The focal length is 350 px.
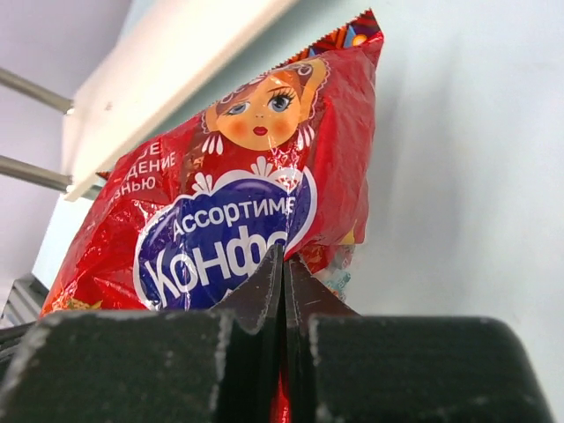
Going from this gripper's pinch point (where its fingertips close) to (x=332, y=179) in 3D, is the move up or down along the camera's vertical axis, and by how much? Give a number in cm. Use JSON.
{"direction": "up", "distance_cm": 3.1}

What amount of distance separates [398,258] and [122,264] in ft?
0.639

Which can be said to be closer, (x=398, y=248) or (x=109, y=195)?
(x=109, y=195)

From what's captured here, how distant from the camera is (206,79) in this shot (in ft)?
1.274

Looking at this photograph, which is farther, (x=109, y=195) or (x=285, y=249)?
(x=109, y=195)

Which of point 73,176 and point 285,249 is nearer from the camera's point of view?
point 285,249

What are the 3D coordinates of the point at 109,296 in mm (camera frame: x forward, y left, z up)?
(165, 85, -40)

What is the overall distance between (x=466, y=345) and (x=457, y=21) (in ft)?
1.095

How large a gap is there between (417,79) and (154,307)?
27.2cm

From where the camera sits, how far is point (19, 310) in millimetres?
639

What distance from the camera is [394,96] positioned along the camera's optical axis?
11.97 inches

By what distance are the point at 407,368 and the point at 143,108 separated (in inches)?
18.41

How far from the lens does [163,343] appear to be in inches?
1.27

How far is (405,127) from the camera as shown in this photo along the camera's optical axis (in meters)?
0.291

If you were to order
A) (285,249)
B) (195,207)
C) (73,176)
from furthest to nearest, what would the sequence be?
1. (73,176)
2. (195,207)
3. (285,249)

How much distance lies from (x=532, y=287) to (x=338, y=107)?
17.3 centimetres

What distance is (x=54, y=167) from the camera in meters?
0.694

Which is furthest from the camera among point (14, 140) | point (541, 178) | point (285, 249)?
point (14, 140)

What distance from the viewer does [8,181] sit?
643 millimetres

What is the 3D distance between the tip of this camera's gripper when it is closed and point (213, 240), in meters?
0.031

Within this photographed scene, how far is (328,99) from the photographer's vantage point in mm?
151

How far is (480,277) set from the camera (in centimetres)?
23.2

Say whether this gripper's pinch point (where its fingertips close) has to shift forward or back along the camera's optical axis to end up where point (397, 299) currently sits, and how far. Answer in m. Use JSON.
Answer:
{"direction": "forward", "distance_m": 0.110}

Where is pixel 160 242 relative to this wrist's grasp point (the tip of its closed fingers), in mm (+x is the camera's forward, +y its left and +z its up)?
(10, 57, 3)

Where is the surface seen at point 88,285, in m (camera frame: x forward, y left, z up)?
(0.165, 0.095, -0.034)

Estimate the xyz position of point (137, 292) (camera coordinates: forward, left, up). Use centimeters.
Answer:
(16.1, 7.0, -3.7)

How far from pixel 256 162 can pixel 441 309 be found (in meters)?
0.176
